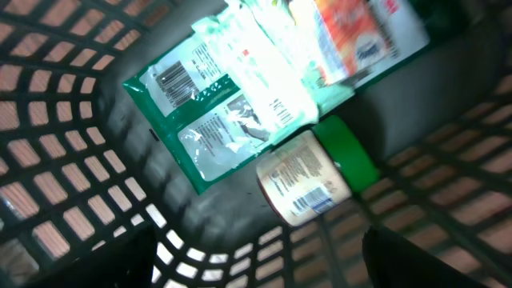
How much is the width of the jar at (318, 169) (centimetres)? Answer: Somewhere near 8.5 cm.
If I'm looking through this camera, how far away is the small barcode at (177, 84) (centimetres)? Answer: Roughly 26.2 cm.
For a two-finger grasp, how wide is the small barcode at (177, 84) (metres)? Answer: About 0.031 m, judging by the image.
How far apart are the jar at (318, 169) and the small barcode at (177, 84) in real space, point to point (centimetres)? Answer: About 16.3 cm.
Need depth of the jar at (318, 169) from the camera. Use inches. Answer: The camera is 7.9 in from the jar at (318, 169).
